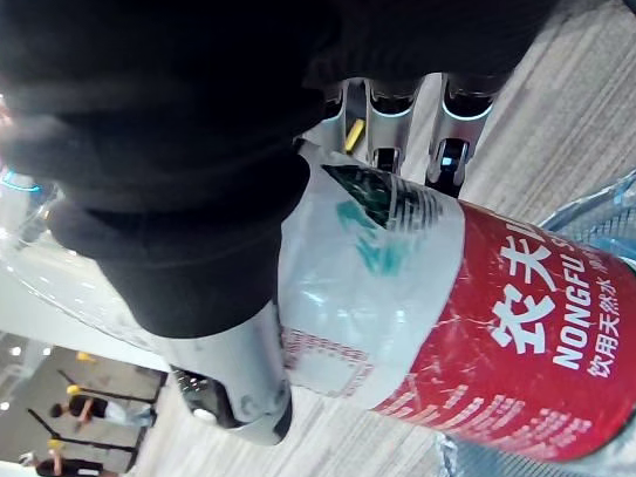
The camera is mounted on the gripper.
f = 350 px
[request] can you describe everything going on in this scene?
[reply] a robot hand with black and silver fingers is holding a large clear plastic bottle with a red and white label, seen sideways. below it is a greyish wood-look floor and some bluish mesh material at the right edge. in the background at the lower left there are a couple of people and some dark stands in a bright indoor space.
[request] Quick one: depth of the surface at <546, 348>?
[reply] 85mm
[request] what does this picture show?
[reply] a close-up of a robotic hand gripping a nongfu spring water bottle, with a room and people in the background.
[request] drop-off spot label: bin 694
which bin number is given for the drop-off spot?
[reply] bin 694
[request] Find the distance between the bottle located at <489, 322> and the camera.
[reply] 84mm
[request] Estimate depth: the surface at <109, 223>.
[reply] 51mm
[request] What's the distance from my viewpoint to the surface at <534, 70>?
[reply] 582mm
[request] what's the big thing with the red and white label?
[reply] a plastic water bottle
